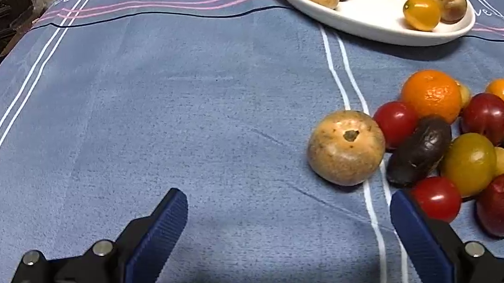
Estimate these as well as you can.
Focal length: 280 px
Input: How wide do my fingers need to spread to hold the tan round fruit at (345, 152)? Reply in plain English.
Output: The tan round fruit at (345, 152) is roughly 41 millimeters across.
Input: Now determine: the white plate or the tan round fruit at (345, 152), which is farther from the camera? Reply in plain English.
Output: In terms of distance to the camera, between the white plate and the tan round fruit at (345, 152) the larger belongs to the white plate.
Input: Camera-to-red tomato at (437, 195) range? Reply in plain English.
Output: The range from the camera to the red tomato at (437, 195) is 131 millimeters.
